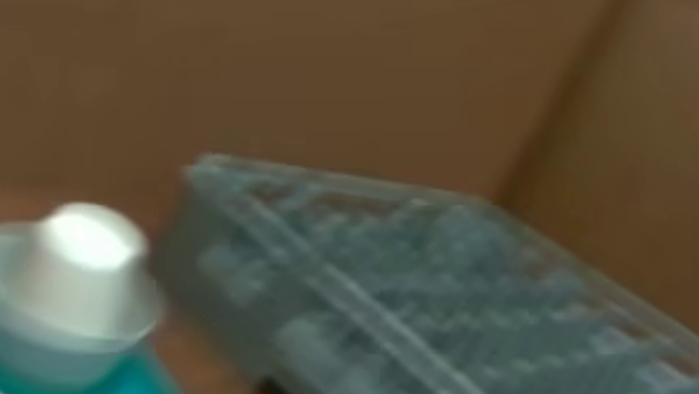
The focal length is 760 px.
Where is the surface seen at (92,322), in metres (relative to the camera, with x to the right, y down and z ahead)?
(-0.147, 0.072, 0.417)

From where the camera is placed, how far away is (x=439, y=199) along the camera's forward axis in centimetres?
88.3

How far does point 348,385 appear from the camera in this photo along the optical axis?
48.7 centimetres

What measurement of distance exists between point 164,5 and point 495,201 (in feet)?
2.102

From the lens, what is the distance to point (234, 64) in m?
0.723

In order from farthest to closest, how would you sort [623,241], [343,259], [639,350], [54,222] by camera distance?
1. [623,241]
2. [639,350]
3. [343,259]
4. [54,222]

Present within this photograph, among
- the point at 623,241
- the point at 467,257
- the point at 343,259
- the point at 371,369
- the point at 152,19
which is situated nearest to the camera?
the point at 371,369

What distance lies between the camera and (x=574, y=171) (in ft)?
3.588

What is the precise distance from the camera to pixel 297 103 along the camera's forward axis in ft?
2.635

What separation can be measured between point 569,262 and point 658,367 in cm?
15.0

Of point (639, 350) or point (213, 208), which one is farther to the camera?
point (639, 350)

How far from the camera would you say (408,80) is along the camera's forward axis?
890 mm

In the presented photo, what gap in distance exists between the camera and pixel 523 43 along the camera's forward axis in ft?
3.231

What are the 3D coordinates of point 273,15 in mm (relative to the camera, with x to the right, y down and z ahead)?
(-74, -175, 721)

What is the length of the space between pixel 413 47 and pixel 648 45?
36.3cm

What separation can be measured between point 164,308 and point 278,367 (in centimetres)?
10.3

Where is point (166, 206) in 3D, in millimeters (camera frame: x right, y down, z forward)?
(-183, 9, 738)

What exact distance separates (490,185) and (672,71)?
26.8 cm

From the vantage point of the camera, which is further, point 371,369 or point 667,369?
point 667,369

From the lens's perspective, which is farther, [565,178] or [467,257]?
[565,178]

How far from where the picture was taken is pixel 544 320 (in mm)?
782

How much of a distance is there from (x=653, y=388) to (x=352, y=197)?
31.6cm

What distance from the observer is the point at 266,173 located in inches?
26.19
